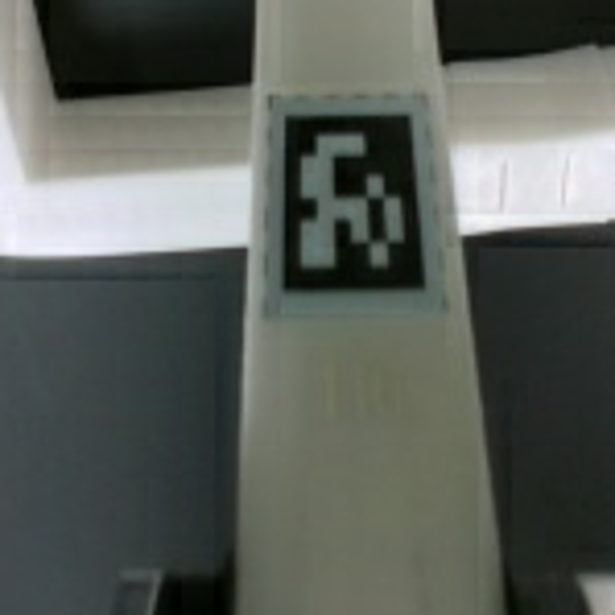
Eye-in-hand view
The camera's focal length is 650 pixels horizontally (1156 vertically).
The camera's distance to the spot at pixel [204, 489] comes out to 34.9 cm.
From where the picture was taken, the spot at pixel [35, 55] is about 24.4 cm away.
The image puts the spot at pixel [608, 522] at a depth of 33.3 cm.
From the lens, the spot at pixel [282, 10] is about 10.3 cm away.
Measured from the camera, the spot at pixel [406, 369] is 8.2 cm away.
